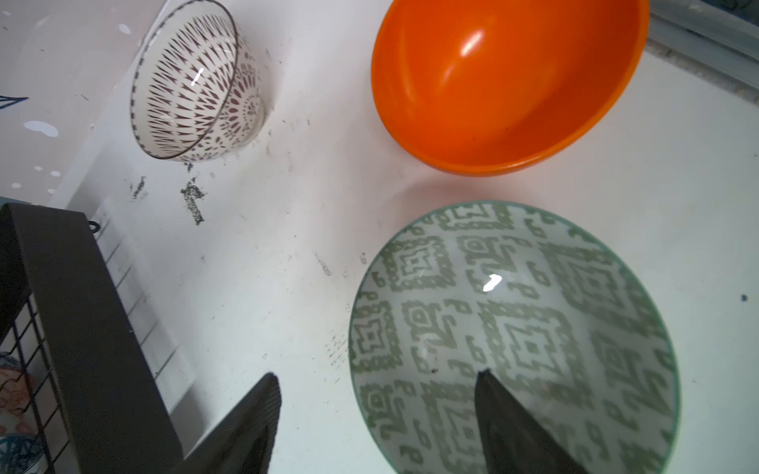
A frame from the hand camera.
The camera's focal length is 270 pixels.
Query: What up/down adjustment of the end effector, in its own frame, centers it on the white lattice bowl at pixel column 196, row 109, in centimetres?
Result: up 7.3
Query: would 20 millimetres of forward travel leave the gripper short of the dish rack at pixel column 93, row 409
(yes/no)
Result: yes
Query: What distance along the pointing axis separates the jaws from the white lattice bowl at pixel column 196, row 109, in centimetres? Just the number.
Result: 20.1
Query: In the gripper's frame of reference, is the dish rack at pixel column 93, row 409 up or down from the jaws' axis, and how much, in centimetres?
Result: down 9.0
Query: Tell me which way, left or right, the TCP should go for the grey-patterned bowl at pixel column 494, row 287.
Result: right
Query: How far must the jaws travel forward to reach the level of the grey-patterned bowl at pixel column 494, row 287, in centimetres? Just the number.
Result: 6.0
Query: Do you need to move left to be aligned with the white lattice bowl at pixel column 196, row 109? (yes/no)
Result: yes
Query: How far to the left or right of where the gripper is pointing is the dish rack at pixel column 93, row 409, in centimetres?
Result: left 18.8
